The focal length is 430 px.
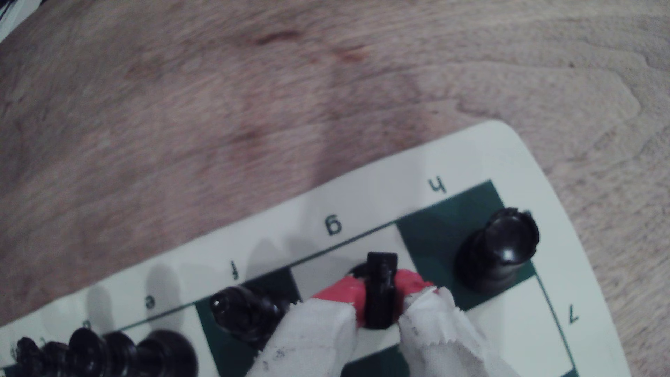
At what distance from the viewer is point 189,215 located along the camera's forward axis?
0.152 m

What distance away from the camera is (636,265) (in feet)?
0.420

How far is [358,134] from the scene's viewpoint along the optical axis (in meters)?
0.157

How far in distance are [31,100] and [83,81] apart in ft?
0.188

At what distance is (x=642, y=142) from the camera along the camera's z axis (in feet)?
0.475

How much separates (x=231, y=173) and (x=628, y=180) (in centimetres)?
15.8

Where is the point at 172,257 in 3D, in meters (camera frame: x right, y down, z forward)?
(-0.066, 0.022, 0.146)

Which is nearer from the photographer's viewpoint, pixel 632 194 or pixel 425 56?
pixel 632 194

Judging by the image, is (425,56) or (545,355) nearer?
(545,355)

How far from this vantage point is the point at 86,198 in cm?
16.1

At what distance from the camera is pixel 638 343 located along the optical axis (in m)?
0.117

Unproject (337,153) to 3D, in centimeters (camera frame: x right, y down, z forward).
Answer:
(-0.5, -1.6, 15.5)

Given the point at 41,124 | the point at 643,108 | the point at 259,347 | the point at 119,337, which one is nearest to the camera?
the point at 119,337

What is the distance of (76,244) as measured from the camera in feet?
0.502

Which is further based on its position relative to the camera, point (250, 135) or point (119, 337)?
point (250, 135)

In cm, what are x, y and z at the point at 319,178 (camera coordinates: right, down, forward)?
(-1.1, -0.7, 15.3)

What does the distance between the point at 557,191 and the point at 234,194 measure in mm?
119

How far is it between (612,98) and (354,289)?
0.141 meters

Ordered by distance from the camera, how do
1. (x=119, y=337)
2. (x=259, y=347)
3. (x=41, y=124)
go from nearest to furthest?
(x=119, y=337), (x=259, y=347), (x=41, y=124)

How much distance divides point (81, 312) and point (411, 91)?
16.6cm

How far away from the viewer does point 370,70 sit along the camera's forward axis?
0.167 metres

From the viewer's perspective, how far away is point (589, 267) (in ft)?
0.427

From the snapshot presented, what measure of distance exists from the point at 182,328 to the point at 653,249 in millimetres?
183
